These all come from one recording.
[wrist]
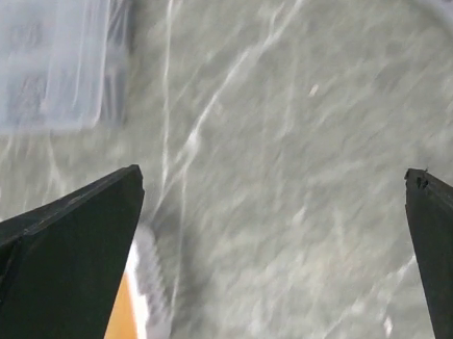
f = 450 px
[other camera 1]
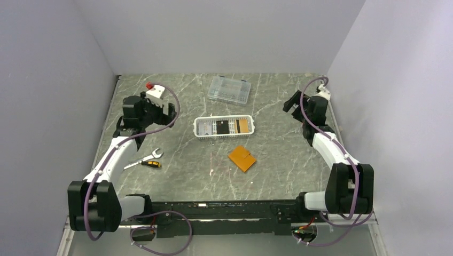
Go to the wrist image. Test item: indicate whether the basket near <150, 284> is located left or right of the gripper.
Left.

